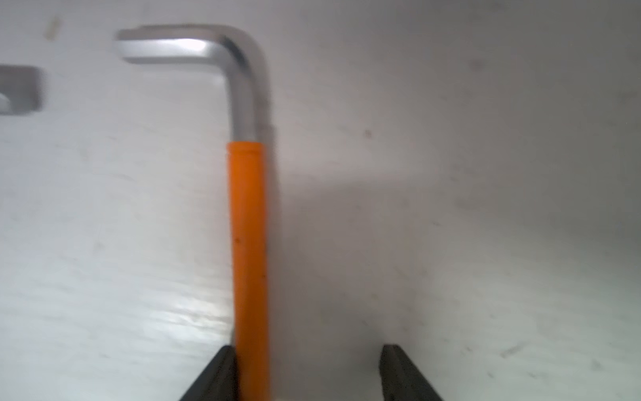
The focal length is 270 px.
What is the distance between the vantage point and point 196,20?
0.266ft

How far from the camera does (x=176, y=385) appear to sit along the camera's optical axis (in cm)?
9.2

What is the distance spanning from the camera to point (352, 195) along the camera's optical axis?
9.1cm

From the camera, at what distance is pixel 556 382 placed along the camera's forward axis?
0.104m

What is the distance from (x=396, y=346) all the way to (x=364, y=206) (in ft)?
0.153

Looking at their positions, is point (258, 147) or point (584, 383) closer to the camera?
point (258, 147)

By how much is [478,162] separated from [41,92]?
0.463 feet

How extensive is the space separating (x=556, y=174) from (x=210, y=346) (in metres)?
0.132

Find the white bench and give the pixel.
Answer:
[504,136]

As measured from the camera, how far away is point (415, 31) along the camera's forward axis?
8.7cm

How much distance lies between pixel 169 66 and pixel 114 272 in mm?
65

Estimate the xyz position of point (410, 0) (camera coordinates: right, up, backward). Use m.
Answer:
(0.028, 0.058, -0.086)

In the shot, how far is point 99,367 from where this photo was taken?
88 mm

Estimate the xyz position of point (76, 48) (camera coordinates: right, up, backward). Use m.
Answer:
(-0.074, 0.043, -0.078)

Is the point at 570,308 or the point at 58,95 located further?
the point at 570,308

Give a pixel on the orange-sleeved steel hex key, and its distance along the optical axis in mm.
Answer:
(249, 239), 80 mm

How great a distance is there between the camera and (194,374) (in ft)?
0.302

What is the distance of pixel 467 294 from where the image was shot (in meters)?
0.098
